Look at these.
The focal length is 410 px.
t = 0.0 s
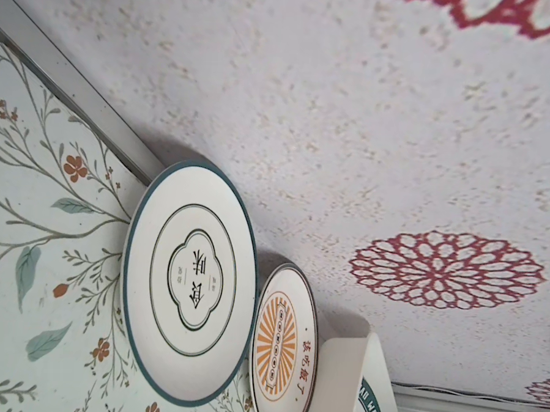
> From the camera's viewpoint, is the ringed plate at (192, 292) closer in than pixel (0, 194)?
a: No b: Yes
a
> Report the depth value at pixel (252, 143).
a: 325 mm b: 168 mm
a
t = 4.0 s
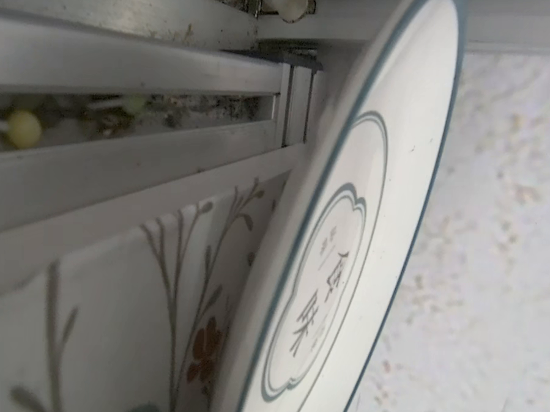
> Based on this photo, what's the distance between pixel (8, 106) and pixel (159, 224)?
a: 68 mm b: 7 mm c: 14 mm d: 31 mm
d
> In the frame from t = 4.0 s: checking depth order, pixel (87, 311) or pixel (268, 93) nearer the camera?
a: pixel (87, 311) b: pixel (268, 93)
a
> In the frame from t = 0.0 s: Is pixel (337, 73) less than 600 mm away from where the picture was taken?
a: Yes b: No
a
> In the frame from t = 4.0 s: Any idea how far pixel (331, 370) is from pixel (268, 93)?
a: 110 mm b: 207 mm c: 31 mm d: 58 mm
a
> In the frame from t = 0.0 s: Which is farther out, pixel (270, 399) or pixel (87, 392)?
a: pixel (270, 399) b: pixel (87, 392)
a
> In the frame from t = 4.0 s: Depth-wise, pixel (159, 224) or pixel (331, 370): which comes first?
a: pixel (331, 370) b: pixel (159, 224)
b
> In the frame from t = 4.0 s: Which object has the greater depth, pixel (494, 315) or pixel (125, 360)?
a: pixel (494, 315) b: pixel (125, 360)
a
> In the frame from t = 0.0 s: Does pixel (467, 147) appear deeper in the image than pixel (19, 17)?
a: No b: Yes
b
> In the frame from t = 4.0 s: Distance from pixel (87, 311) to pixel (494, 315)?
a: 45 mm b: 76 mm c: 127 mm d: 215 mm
d
